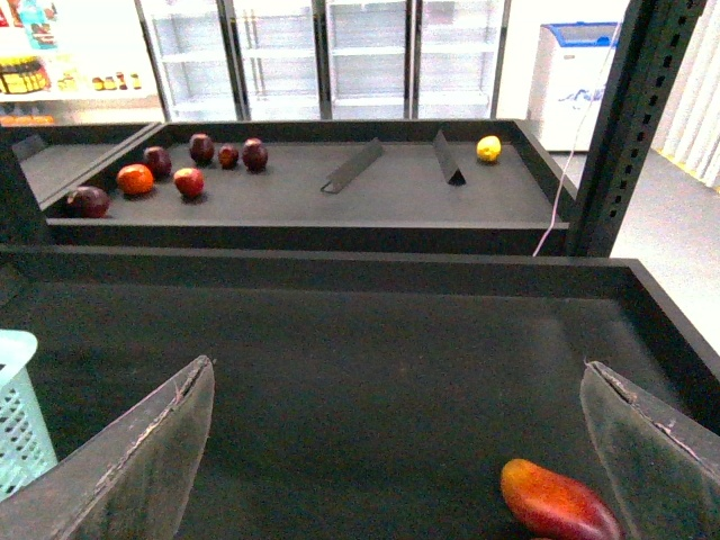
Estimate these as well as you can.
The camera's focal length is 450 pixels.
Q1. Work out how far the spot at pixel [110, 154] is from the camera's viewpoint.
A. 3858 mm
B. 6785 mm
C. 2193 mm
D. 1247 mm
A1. D

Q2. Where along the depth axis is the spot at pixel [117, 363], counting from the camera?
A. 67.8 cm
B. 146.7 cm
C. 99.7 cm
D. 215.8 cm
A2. A

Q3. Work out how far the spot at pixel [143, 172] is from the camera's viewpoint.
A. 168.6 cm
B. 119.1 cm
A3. B

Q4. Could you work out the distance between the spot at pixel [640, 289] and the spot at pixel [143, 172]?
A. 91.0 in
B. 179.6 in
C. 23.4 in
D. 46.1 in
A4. D

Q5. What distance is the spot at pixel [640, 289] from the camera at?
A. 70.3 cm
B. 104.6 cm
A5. A

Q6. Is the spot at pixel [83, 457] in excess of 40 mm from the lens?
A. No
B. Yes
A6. B

